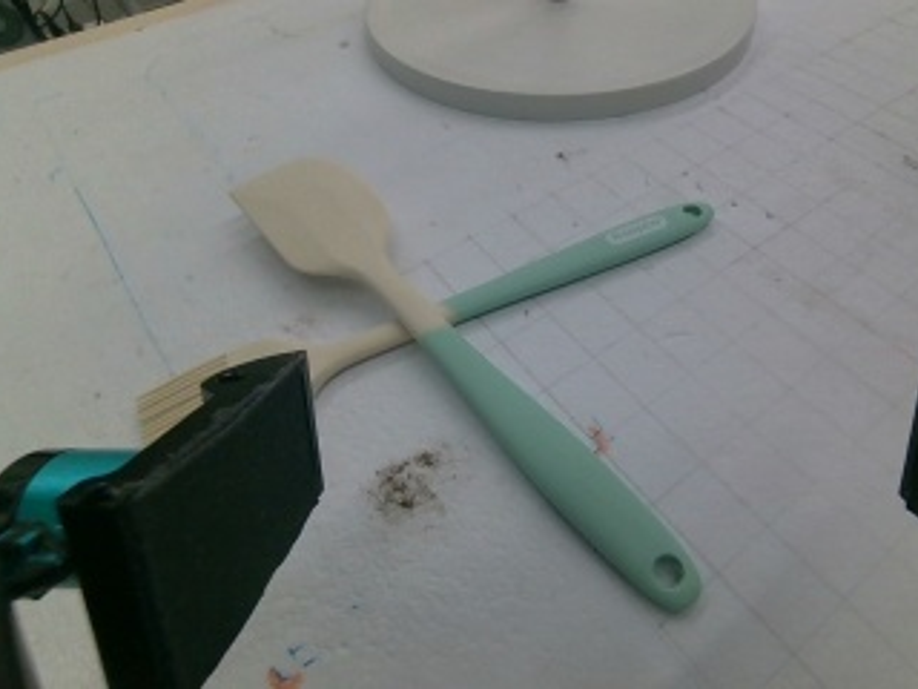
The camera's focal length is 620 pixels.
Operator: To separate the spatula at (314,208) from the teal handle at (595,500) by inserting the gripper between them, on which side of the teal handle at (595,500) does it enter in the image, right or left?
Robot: Left.
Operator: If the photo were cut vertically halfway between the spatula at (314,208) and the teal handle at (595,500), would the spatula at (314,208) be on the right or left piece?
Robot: Left.
